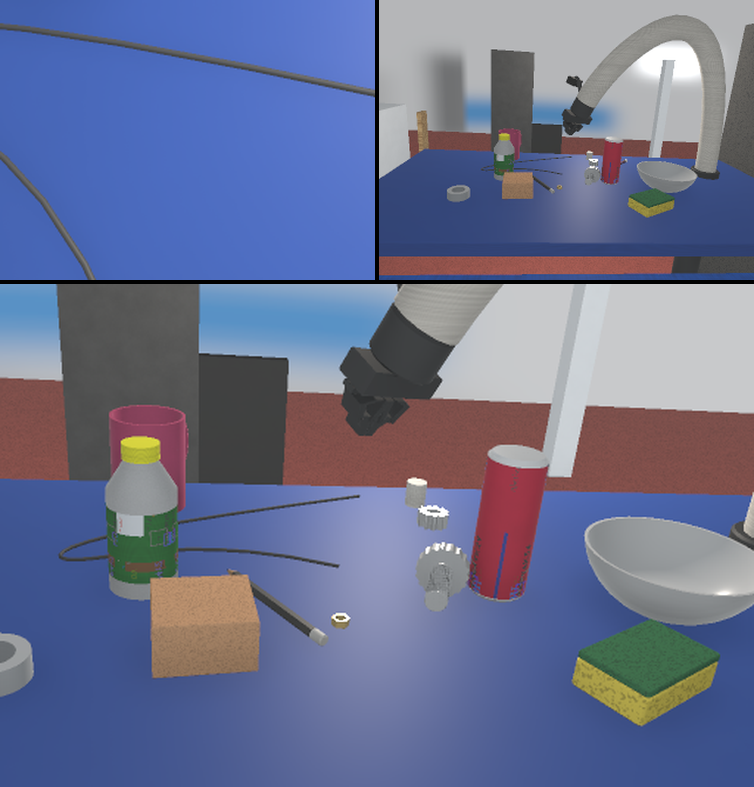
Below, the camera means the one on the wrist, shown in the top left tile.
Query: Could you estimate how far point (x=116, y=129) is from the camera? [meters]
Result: 0.283 m.
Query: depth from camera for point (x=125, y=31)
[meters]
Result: 0.293 m.
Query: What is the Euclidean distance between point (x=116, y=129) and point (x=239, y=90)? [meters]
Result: 0.067 m.
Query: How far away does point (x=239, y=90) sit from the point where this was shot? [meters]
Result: 0.278 m.
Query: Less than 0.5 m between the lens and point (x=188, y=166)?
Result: Yep.
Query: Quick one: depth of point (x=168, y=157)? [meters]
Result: 0.277 m.
